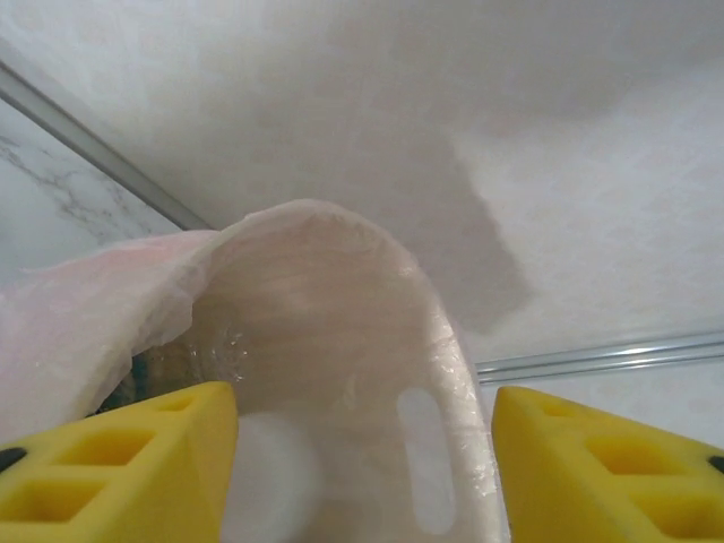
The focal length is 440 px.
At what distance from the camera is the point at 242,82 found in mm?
365

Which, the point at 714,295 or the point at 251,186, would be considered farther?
the point at 714,295

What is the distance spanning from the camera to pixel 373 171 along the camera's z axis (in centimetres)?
43.3

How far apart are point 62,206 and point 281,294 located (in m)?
0.254

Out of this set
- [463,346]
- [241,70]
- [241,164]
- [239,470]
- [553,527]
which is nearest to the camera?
[553,527]

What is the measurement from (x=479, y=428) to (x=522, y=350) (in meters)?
0.514

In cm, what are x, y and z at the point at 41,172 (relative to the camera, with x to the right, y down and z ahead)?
(-26.9, -8.2, 37.0)

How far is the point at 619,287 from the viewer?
55.6 centimetres

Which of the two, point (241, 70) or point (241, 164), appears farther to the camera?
point (241, 164)

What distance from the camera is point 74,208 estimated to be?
0.387m

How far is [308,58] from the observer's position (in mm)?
340

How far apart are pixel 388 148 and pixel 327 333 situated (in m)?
0.199

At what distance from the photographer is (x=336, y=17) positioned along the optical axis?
0.311 meters

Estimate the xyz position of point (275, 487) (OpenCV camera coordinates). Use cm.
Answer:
(-6.0, 15.3, 30.9)

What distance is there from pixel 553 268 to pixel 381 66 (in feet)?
1.088

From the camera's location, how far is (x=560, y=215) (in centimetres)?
45.4

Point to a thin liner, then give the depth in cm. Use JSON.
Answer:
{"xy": [79, 317], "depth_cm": 9.8}

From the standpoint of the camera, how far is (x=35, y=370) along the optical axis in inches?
3.50
